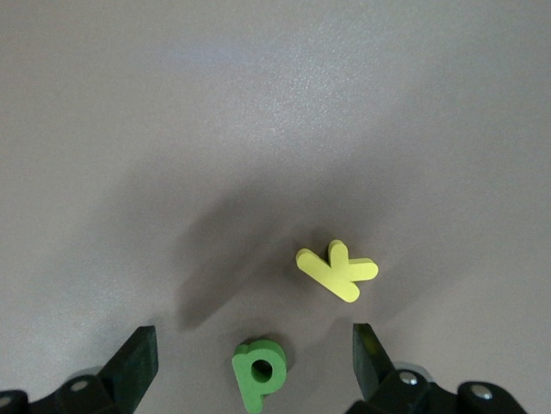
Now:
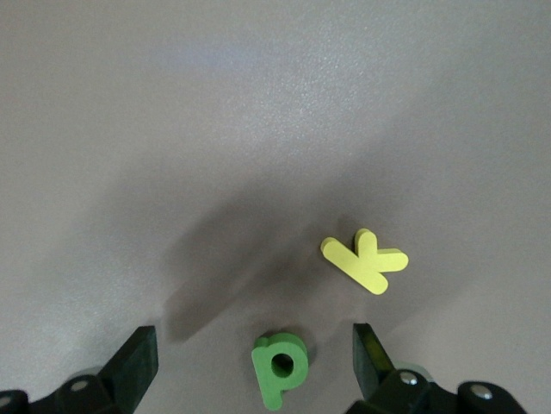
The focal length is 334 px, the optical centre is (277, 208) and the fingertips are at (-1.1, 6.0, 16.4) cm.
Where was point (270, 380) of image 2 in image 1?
[250, 385]
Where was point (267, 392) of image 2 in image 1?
[248, 397]
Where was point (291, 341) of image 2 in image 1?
[270, 347]
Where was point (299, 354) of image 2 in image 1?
[277, 360]
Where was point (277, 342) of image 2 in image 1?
[256, 349]
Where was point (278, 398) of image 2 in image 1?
[258, 402]
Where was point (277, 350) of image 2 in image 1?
[256, 357]
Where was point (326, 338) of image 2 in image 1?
[304, 344]
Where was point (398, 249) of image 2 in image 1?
[369, 259]
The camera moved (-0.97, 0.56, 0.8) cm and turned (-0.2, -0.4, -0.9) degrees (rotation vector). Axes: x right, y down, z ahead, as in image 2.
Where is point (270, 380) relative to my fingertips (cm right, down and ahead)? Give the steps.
Same point in image 1: (250, 385)
Lens distortion: small
With the camera's turn undone = (250, 385) rotated by (0.2, 0.4, 0.9) degrees = (250, 383)
Parallax in x = 250 - 270 = -20 px
Pixels from centre = 250 - 277 = -27 px
Depth = (focal length × move right - pixels from centre × move ahead) / parallax = (334 × (-0.97) - (-27) × 0.8) / (-20) = (-323.98 - (-21.6)) / (-20) = -302.38 / (-20) = 15.1 cm
Right of the camera = (x - centre x) × depth / focal length = (270 - 277) × 15.1 / 334 = -0.3 cm
Down from the camera = (y - centre y) × depth / focal length = (380 - 208) × 15.1 / 334 = 7.8 cm
From the fingertips = (right, down, depth) - fingertips = (-0.3, 7.8, 15.1) - (-1.1, 6.0, 16.4) = (0.8, 1.8, -1.3) cm
Between the fingers? maybe
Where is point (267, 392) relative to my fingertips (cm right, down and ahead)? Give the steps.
Same point in image 1: (248, 397)
Lens distortion: small
With the camera's turn undone = (248, 397) rotated by (0.2, 0.4, 0.9) degrees = (247, 395)
Parallax in x = 247 - 267 = -20 px
Pixels from centre = 247 - 277 = -30 px
Depth = (focal length × move right - pixels from centre × move ahead) / parallax = (334 × (-0.97) - (-30) × 0.8) / (-20) = (-323.98 - (-24)) / (-20) = -299.98 / (-20) = 15.0 cm
Right of the camera = (x - centre x) × depth / focal length = (267 - 277) × 15.0 / 334 = -0.4 cm
Down from the camera = (y - centre y) × depth / focal length = (392 - 208) × 15.0 / 334 = 8.3 cm
From the fingertips = (right, down, depth) - fingertips = (-0.4, 8.3, 15.0) - (-1.1, 6.0, 16.4) = (0.7, 2.3, -1.4) cm
Between the fingers? no
